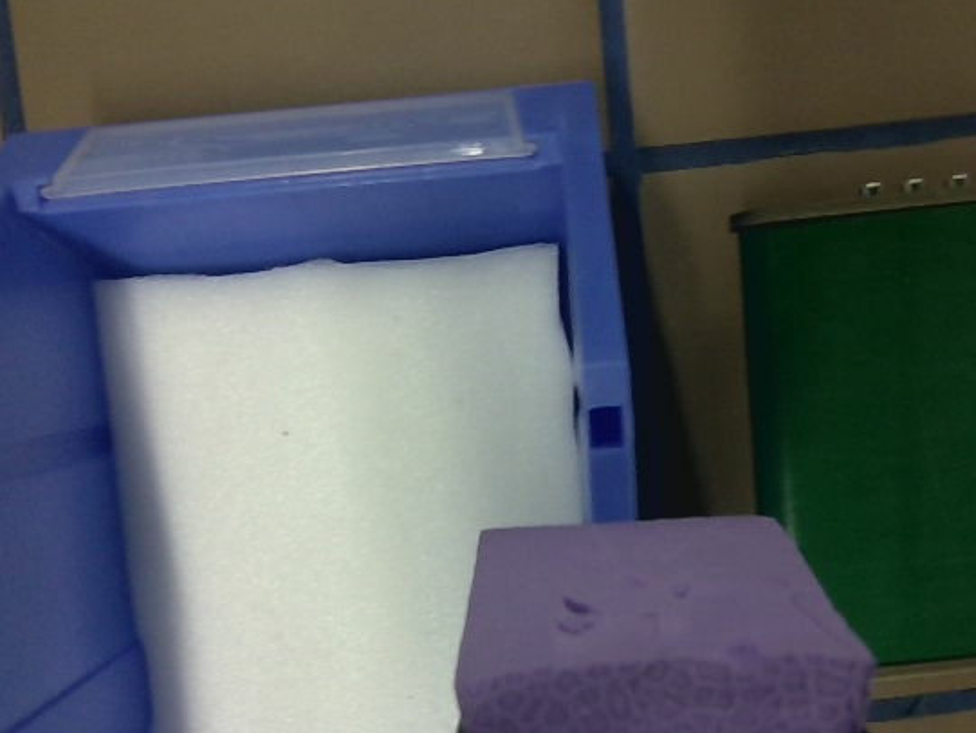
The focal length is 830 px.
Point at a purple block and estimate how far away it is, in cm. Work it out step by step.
Position in the image: (662, 677)
Edge pixels: (457, 682), (868, 682)
Span in the image = 868 - 457 = 411 px
Actual span ~ 6.0 cm
Distance from the camera = focal length * actual span / span in the image = 830 * 6.0 / 411 = 12.1 cm
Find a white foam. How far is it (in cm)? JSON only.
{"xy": [327, 425], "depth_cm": 31.2}
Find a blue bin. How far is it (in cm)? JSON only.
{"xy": [74, 694], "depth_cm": 28.5}
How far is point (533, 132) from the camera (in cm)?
26.4
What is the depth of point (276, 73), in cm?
32.3
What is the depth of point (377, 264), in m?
0.306
